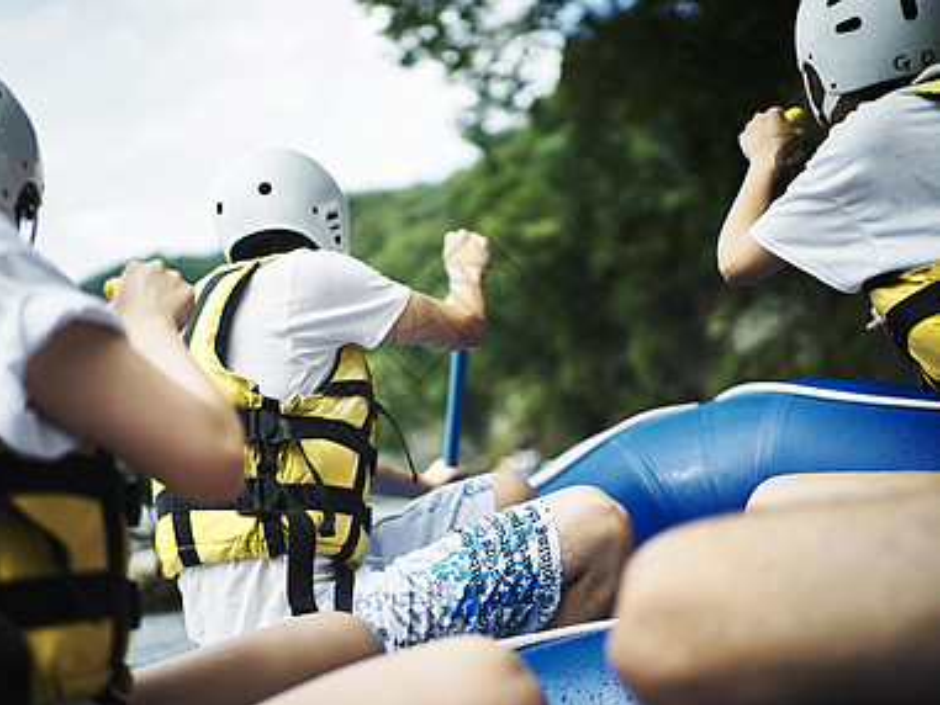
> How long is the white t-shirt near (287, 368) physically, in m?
Around 0.64 m long.
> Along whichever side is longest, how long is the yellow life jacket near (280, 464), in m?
Roughly 0.56 m.
